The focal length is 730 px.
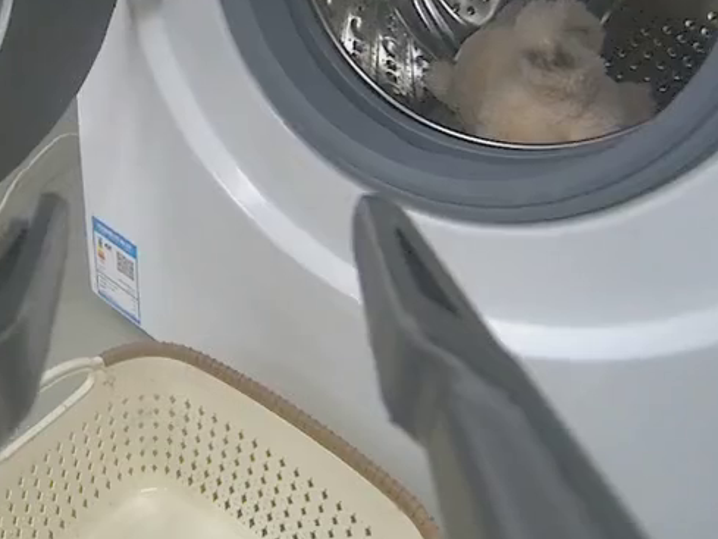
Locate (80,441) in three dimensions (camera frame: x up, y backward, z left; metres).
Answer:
(-0.139, -0.559, 0.220)

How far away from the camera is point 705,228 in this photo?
1.306 feet

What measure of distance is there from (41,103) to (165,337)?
0.303 metres

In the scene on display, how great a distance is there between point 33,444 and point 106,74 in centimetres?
30.3

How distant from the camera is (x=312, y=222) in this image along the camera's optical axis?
1.791ft

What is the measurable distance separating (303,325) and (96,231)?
0.263 m

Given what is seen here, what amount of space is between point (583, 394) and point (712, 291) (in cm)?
9.5

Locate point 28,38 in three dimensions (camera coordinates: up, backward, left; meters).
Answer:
(0.153, -0.435, 0.218)

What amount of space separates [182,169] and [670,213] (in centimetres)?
34.5

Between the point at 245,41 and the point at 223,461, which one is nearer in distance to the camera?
the point at 245,41

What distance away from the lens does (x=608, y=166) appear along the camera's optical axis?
1.330ft

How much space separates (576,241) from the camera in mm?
440

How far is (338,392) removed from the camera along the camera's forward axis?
595 millimetres

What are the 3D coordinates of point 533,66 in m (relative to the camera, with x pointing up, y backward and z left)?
(0.148, -0.548, -0.125)

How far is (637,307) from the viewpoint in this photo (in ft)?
1.433

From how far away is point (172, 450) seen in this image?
0.621m

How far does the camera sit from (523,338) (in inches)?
18.86

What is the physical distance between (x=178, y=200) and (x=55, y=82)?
0.156m

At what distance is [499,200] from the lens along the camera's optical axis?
454 mm

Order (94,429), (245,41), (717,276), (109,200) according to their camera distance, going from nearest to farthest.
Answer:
(717,276), (245,41), (94,429), (109,200)

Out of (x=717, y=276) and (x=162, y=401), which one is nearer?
(x=717, y=276)

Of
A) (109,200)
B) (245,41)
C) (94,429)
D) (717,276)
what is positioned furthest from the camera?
(109,200)
